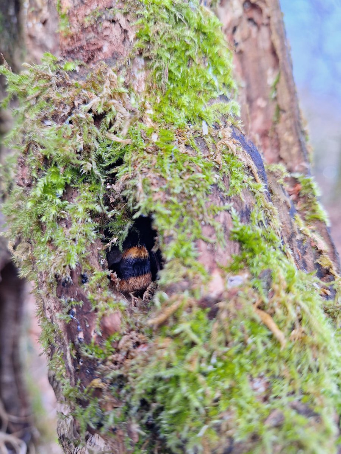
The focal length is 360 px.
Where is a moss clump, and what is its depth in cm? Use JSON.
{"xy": [310, 200], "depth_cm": 11.0}
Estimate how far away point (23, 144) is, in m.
0.089
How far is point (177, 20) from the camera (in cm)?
9.0
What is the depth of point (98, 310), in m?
0.075
